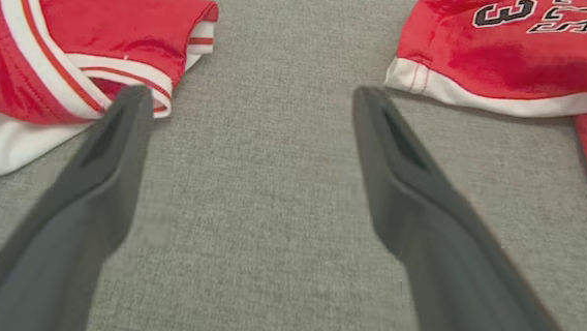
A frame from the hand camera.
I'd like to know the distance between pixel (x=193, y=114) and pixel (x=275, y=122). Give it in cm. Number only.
3.7

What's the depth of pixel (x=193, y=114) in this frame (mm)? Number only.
227

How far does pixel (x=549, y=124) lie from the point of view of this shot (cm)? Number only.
25.4

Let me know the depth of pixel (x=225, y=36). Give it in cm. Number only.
26.9

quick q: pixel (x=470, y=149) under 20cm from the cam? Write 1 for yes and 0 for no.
0

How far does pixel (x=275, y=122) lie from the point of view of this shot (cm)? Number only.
23.2

